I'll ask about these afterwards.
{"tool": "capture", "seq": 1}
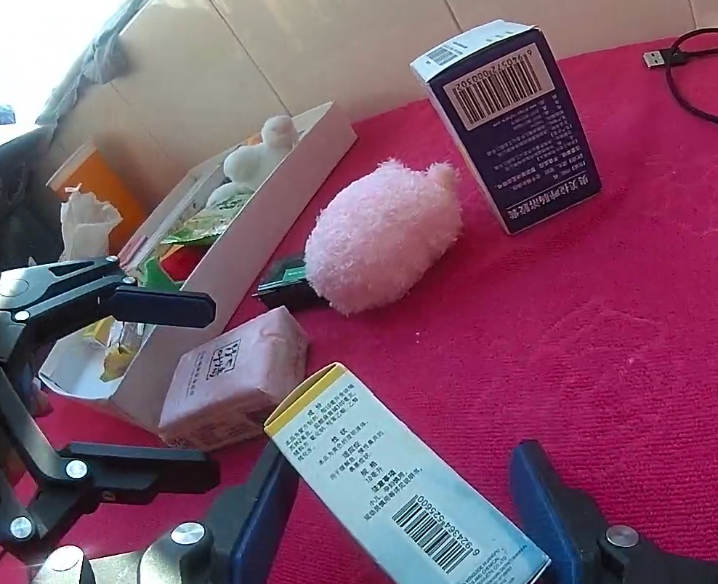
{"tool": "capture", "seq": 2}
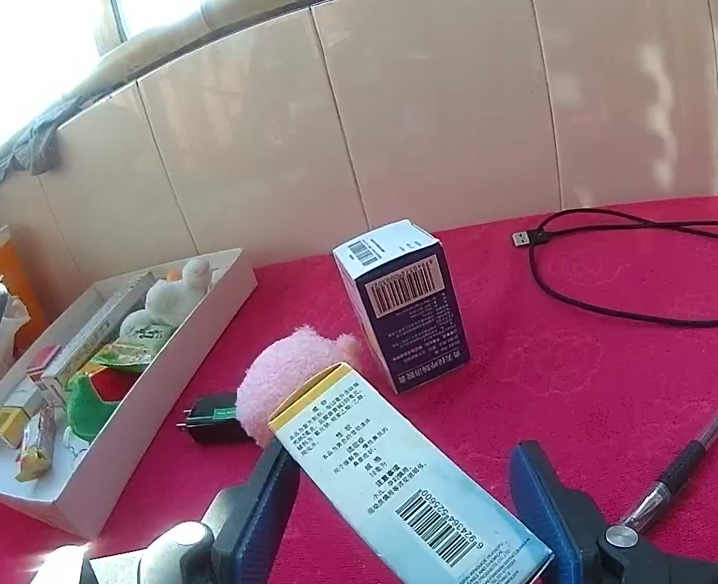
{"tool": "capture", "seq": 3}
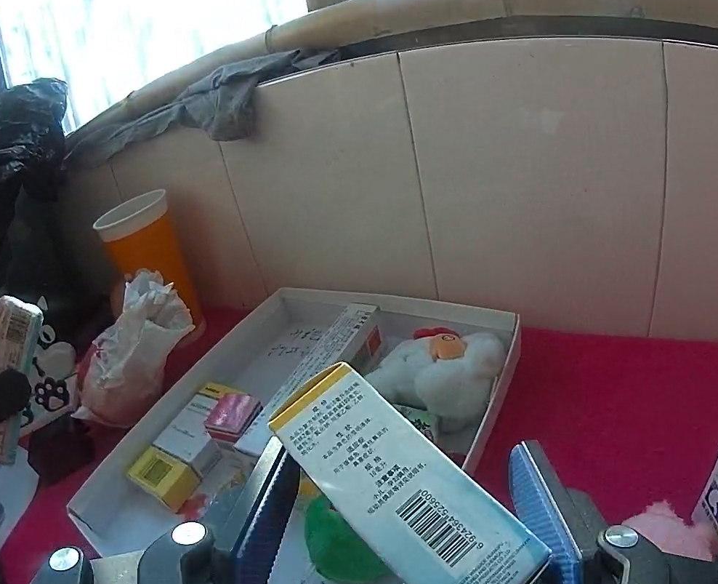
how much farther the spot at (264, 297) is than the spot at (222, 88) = 5 inches.
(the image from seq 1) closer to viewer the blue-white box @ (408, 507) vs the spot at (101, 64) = The blue-white box @ (408, 507).
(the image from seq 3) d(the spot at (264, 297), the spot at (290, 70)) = 10 inches.
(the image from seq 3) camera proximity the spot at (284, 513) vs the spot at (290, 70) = The spot at (284, 513).
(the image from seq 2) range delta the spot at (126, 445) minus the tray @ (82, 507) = 2 inches.
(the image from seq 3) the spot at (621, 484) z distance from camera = 9 inches.
